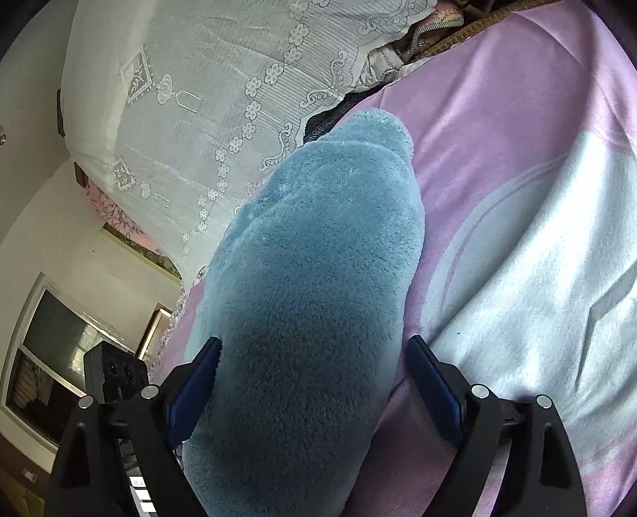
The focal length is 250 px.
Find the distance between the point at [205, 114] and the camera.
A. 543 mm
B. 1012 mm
A.
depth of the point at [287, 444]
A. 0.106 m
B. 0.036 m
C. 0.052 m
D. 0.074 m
D.
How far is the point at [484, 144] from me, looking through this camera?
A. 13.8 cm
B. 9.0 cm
A.
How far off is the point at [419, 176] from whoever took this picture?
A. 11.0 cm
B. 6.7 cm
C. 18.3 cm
C.
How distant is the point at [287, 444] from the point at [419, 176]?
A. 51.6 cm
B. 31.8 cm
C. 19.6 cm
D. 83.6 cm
C.
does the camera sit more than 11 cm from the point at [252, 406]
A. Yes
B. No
B.
